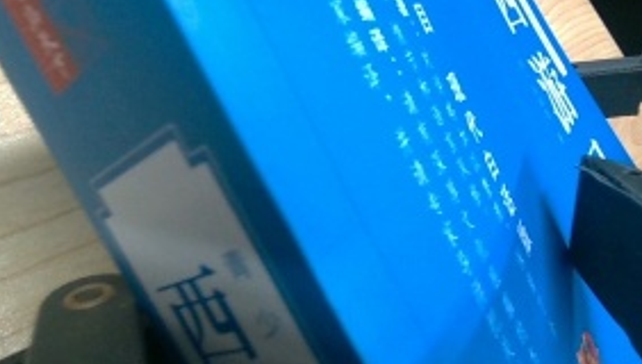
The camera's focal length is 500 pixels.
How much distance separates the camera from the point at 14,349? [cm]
8.6 cm

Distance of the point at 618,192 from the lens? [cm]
7.9 cm

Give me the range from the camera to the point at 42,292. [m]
0.091 m

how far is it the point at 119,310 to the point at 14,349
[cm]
3.8 cm

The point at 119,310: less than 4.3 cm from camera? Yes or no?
no

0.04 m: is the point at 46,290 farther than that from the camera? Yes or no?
yes

